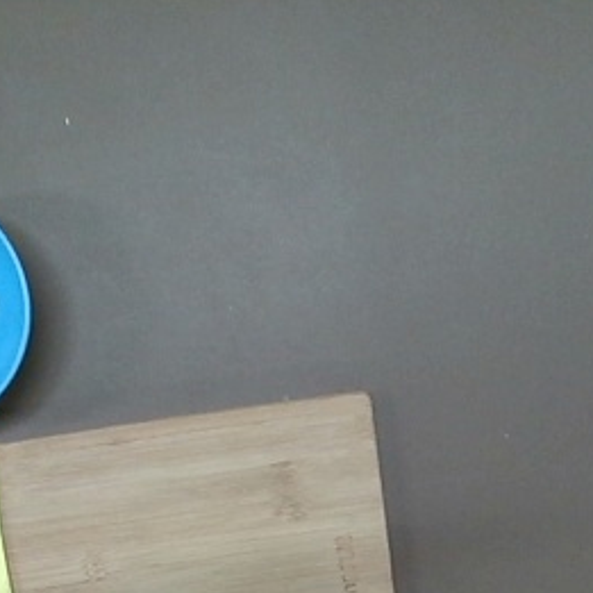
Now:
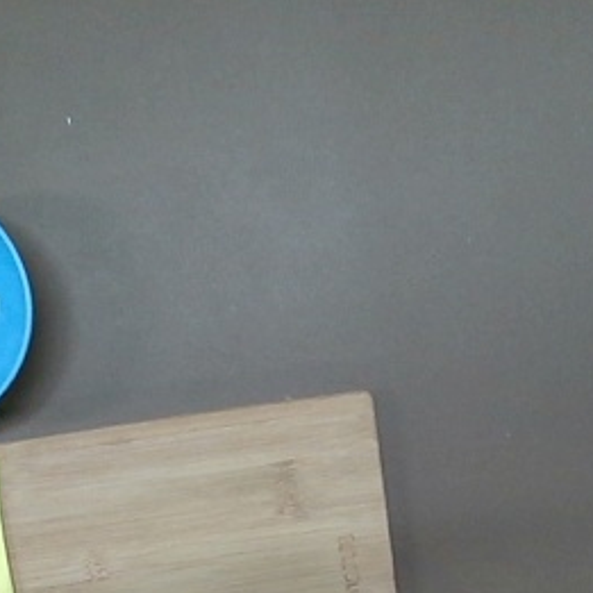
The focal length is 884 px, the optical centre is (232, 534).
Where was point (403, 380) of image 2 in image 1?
[401, 381]
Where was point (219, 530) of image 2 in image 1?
[217, 531]
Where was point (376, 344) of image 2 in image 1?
[374, 345]
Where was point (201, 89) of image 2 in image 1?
[199, 90]
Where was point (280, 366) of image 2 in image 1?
[278, 367]
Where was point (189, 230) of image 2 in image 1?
[188, 231]
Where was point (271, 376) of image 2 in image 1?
[269, 376]
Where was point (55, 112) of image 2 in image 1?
[54, 113]
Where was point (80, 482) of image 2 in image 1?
[78, 483]
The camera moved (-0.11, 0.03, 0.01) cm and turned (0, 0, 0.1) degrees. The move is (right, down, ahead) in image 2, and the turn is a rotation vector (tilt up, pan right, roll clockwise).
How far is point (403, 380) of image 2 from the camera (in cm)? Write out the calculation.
Same point in image 1: (401, 381)
Lens distortion: small
Corrected for the turn = (401, 381) rotated by (0, 0, -0.1) degrees = (401, 381)
Shift in x = 401 - 403 = -2 px, too small to triangulate
Depth ≈ 53.5 cm
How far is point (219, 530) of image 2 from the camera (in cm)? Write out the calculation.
Same point in image 1: (217, 531)
Lens distortion: small
Corrected for the turn = (217, 531) rotated by (0, 0, -0.1) degrees = (217, 531)
Shift in x = 217 - 219 = -2 px, too small to triangulate
Depth ≈ 53.9 cm
